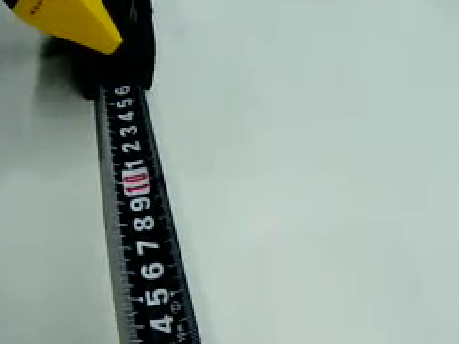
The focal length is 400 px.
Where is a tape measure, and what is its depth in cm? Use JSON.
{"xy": [155, 318], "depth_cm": 12.9}
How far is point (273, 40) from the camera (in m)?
0.225
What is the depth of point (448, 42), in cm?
23.2
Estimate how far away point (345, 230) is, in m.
0.157
